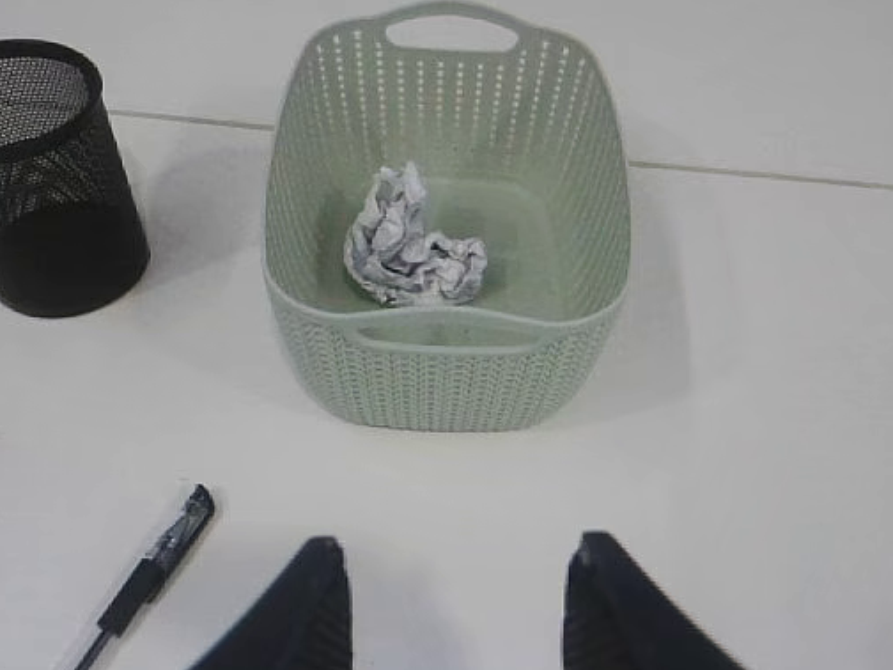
wrist view, fingers at the pen holder at [4, 119], up or down? Format: JSON Answer: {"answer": "up"}
With 30 cm more along my pointing direction, would I still be short of the basket at [507, 132]? Format: JSON Answer: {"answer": true}
What side-to-side motion aligns the claw with the basket at [507, 132], in centimeters? Format: JSON Use signs: + is left. Answer: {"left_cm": -3.8}
By how much, and which way, is the pen holder at [4, 119] off to the side of the gripper, in centimeters? Format: JSON Count left as positive. Answer: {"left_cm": 21.2}
Tool tip moves 20 cm along its heading. Still short of the pen holder at [4, 119] afterwards? Format: JSON Answer: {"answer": true}
